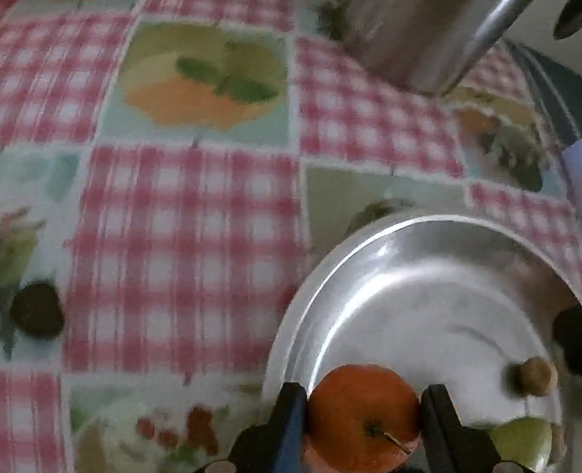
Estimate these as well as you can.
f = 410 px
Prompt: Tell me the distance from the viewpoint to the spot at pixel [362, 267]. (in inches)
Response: 7.7 inches

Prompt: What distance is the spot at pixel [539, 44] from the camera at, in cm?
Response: 41.8 centimeters

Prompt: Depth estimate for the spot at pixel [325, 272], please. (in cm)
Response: 17.5 centimeters

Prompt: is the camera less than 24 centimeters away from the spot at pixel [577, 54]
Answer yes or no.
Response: no

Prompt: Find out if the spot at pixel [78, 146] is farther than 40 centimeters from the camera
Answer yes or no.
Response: no

